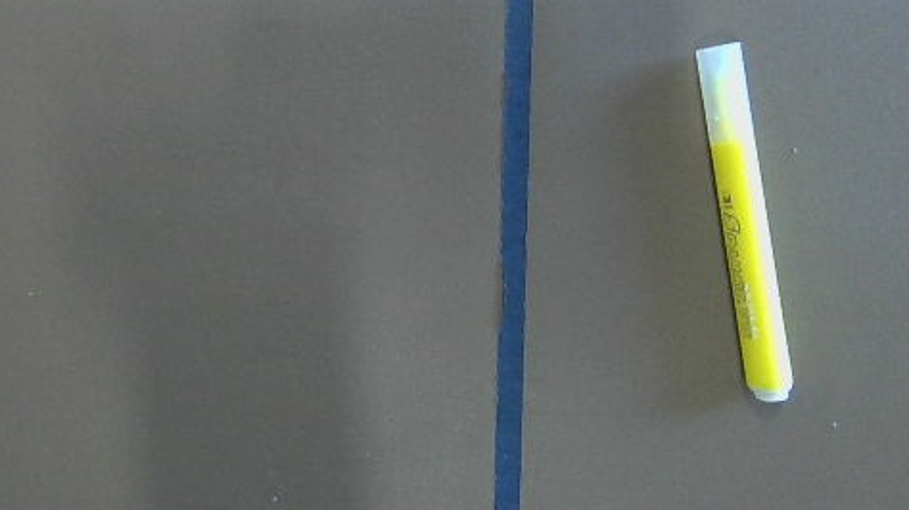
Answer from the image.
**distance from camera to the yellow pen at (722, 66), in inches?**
12.8 in

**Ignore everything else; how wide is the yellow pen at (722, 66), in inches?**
0.7 in

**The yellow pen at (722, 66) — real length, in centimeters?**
13.3 cm

